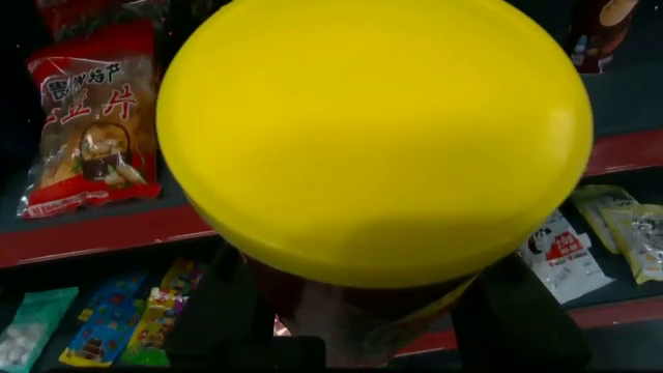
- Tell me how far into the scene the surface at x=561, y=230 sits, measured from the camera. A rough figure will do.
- 70 centimetres or so.
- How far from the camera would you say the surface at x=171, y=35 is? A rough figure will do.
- About 52 centimetres.
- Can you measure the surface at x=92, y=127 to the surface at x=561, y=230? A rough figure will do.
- The distance is about 84 centimetres.
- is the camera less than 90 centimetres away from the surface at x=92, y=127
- yep
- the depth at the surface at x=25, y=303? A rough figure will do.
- Approximately 81 centimetres.
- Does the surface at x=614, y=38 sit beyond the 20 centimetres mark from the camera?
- yep
